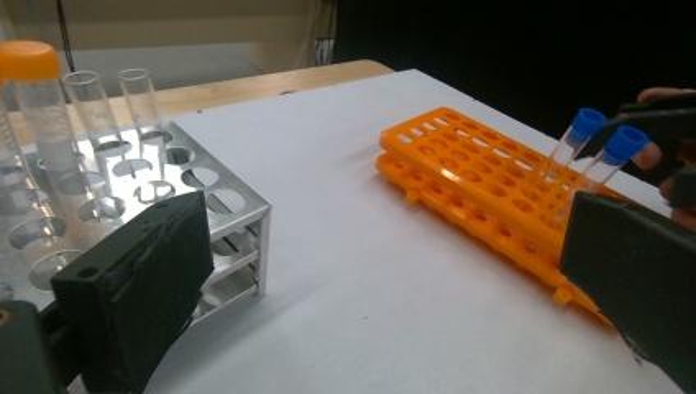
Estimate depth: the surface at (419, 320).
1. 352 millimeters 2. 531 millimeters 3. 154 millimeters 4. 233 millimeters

4

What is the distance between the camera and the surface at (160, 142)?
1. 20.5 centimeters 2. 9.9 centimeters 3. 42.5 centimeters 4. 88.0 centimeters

1

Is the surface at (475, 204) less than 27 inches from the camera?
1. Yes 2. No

1

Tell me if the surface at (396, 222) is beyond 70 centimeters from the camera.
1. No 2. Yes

1

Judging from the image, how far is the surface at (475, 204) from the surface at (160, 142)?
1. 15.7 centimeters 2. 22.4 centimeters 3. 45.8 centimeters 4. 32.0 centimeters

2

